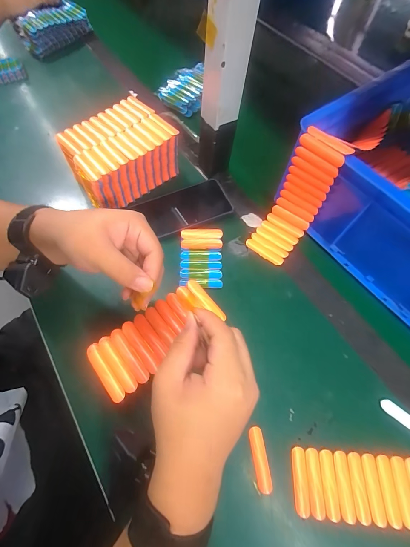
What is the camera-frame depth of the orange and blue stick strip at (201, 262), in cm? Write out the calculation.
Opposite edges: (204, 228), (204, 288)
Real size parallel to the image plane ≈ 9.2 cm
Apparent size = 288 - 228 = 60 px
Focal length ≈ 280 px
Distance = focal length · real size / apparent size = 280 · 9.2 / 60 = 42.9 cm
